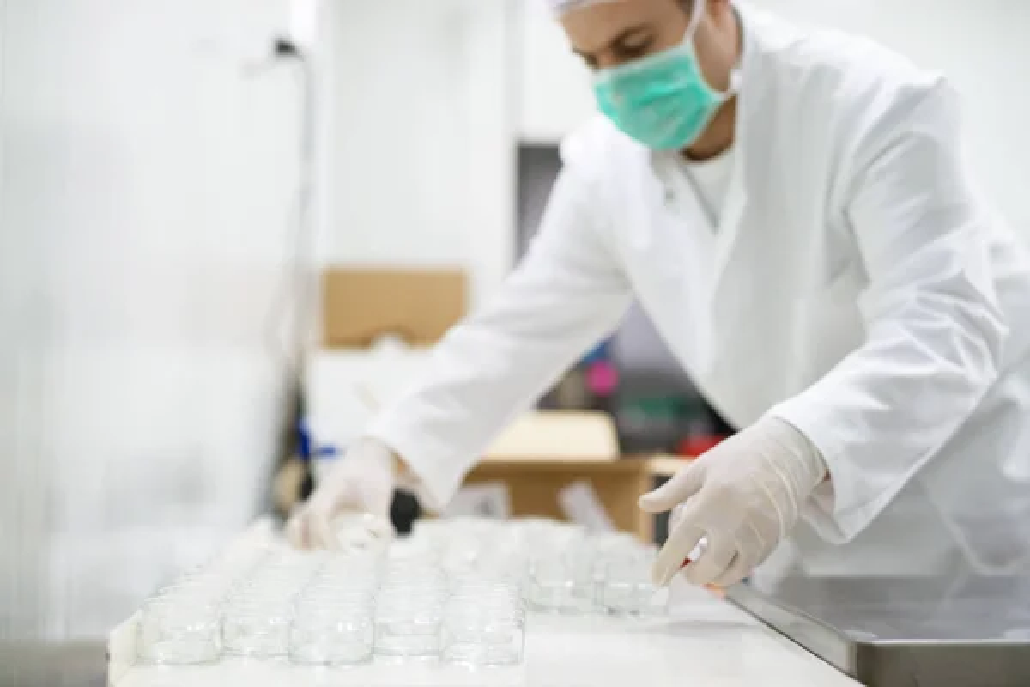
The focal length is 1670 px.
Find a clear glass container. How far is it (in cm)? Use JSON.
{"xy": [483, 626], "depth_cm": 118.2}
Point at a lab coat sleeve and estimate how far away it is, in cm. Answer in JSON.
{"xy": [905, 316], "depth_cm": 144.7}
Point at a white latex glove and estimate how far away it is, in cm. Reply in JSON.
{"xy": [735, 504], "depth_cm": 132.1}
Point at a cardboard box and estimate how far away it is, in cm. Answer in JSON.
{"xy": [562, 474], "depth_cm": 235.2}
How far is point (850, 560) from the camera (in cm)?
163.9
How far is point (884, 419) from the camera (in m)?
1.392
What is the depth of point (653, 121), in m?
1.655
